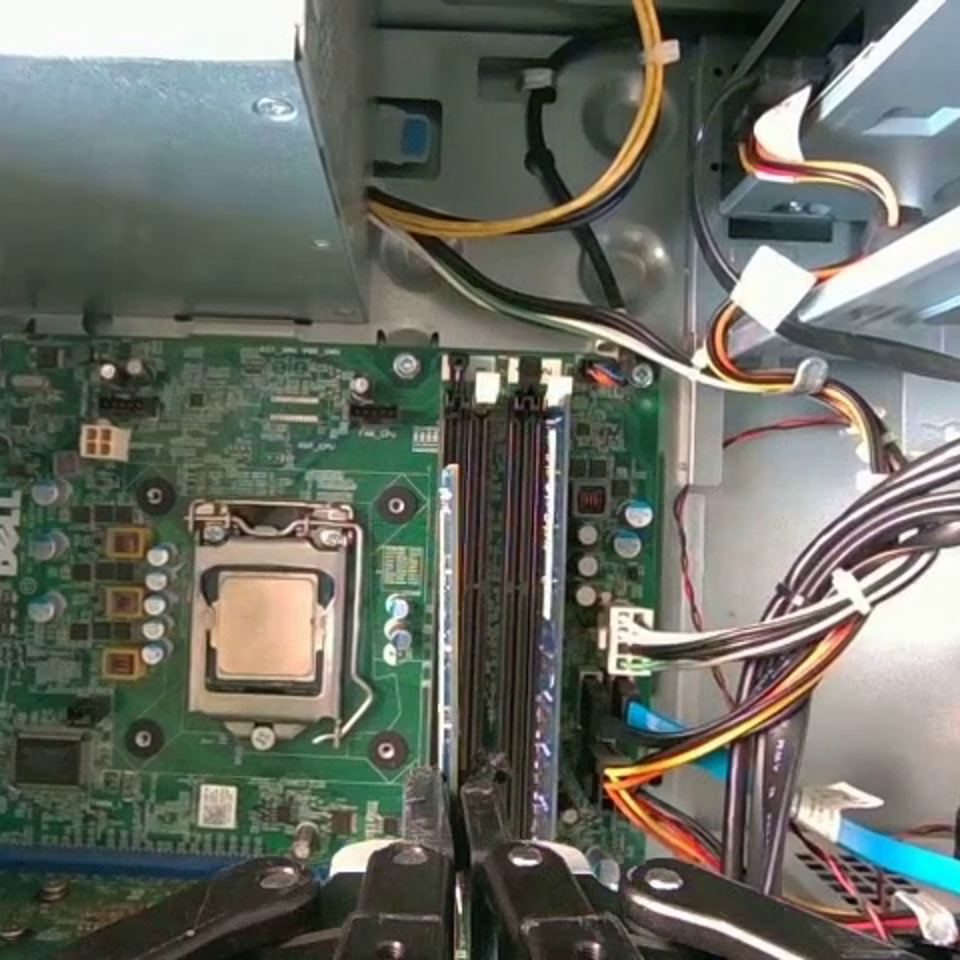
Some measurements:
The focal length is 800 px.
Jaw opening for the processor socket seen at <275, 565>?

~0.050 meters

